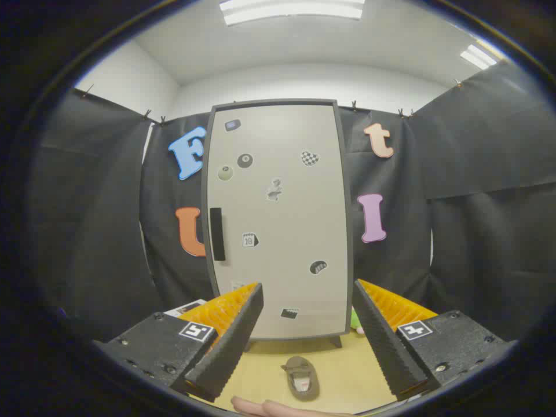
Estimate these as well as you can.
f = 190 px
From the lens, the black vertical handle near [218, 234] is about 17.9 inches away.
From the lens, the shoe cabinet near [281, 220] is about 18.8 inches away.
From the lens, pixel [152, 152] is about 40.8 inches away.
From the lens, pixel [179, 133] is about 42.6 inches away.
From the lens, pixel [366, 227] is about 38.4 inches away.
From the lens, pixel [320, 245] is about 18.4 inches away.
